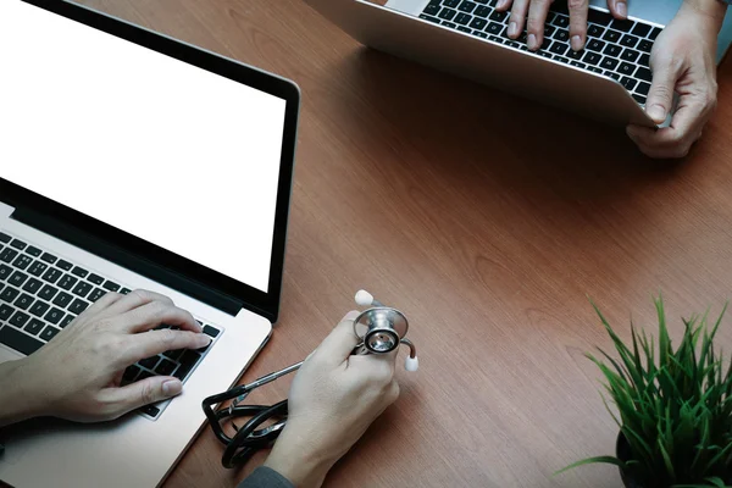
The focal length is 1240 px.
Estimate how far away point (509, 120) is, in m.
1.319
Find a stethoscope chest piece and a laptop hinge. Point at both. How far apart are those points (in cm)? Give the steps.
Stethoscope chest piece: pixel (381, 328), depth ≈ 109.0 cm
Laptop hinge: pixel (128, 259), depth ≈ 125.0 cm
Gap in the image plane ≈ 25.9 cm
Depth gap = 125.0 − 109.0 = 16.0 cm
Distance = √(gap in the image plane² + depth gap²) = √(25.9² + 16.0²) = 30.4 cm
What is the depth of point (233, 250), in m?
1.157
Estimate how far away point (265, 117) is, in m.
1.060
